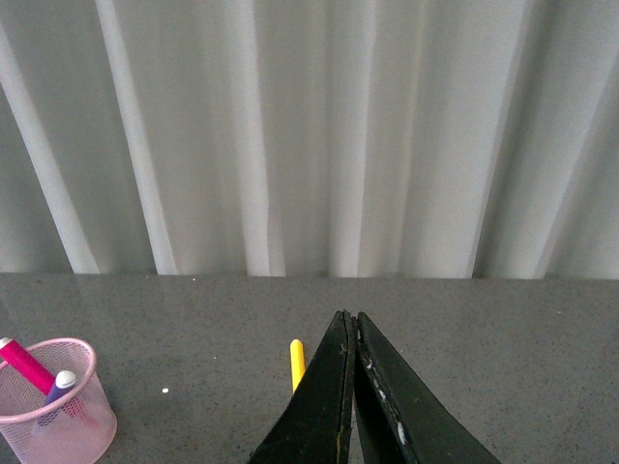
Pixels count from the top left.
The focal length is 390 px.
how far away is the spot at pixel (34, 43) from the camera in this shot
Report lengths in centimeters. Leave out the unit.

47.5

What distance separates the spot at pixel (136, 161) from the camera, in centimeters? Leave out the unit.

53.7

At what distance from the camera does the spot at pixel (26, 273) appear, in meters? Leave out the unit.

0.654

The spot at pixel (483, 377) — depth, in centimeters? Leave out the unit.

44.9

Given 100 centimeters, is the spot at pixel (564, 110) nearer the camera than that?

yep

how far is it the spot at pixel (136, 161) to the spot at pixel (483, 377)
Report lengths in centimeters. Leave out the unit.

52.9

